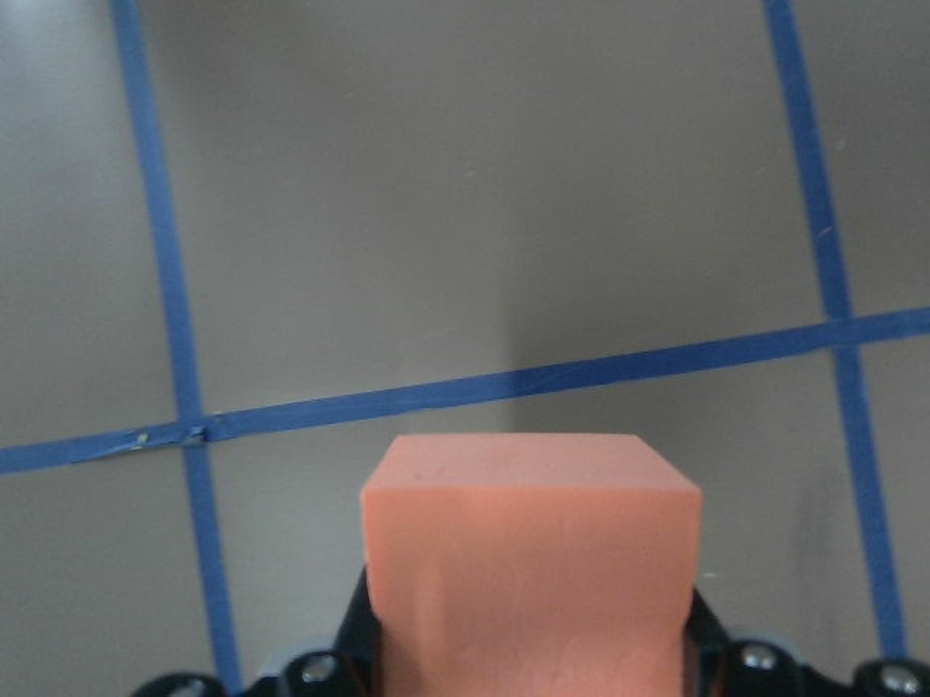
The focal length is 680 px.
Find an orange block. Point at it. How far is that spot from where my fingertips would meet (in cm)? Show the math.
Where the fingertips would meet: pixel (518, 593), depth ~ 16.0 cm
Orange block: pixel (531, 555), depth ~ 12.5 cm
Forward = object depth - fingertip depth = 12.5 - 16.0 = -3.5 cm
Right of the fingertips ~ 0.0 cm
Down from the fingertips ~ -2.0 cm
Distance = sqrt(forward**2 + right**2 + down**2) = sqrt((-3.5)**2 + 0.0**2 + (-2.0)**2) = 4.0 cm
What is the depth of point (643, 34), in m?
0.250
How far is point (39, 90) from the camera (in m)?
0.268
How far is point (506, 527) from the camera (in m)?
0.125
